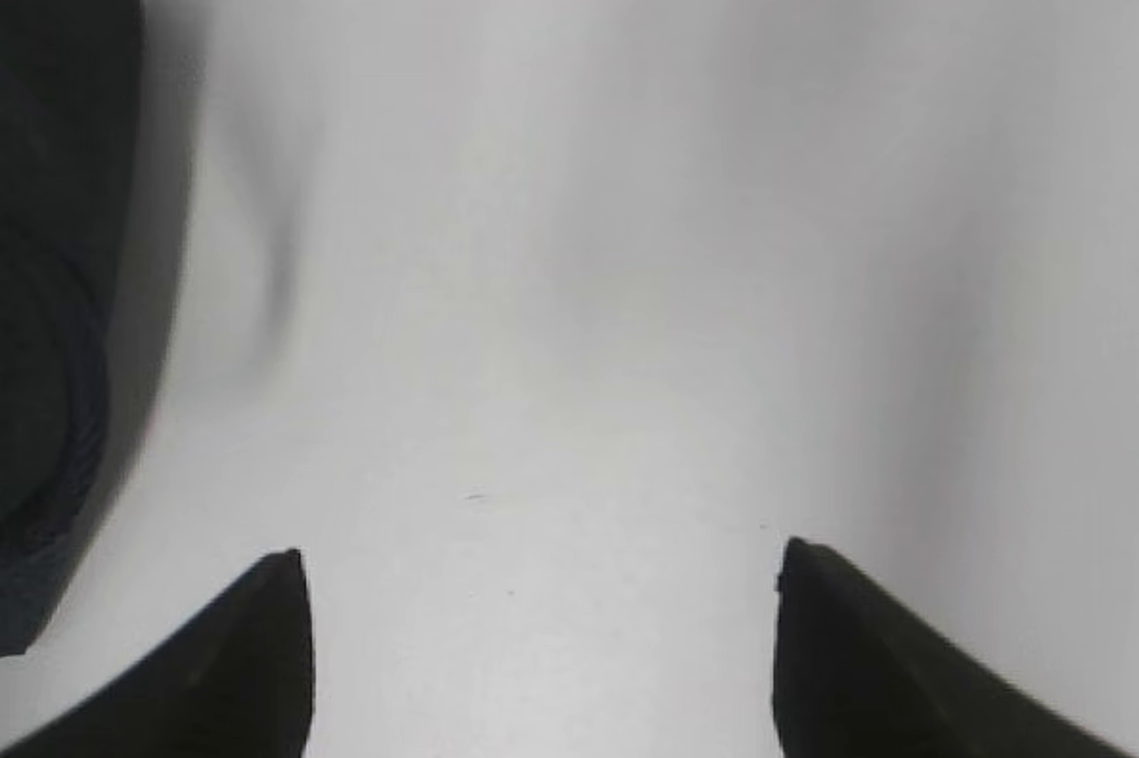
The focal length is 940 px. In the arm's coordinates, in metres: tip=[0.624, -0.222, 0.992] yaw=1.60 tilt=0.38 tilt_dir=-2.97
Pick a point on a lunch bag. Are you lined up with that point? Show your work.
Lunch bag: at (10, 282)
Going straight down, the gripper lands at: (562, 464)
Offset right in the image ≈ -0.156 m
Offset up in the image ≈ 0.058 m
Image right, in the arm's axes = (cos(yaw), sin(yaw)) = (cos(1.60), sin(1.60)) = (-0.029, 1.000)
Image up, in the arm's axes = (-sin(yaw), cos(yaw)) = (-1.000, -0.029)
Move = offset right × image right + offset up × image up = -0.156 × (-0.029, 1.000) + 0.058 × (-1.000, -0.029) = (-0.053, -0.158) m
New position = tip + move = (0.624, -0.222) + (-0.053, -0.158) = (0.571, -0.380) m
Distance to move = √((-0.053)² + (-0.158)²) = 0.167 m
Lined up (within 0.02 m)? 0.167 ≥ 0.02, so no
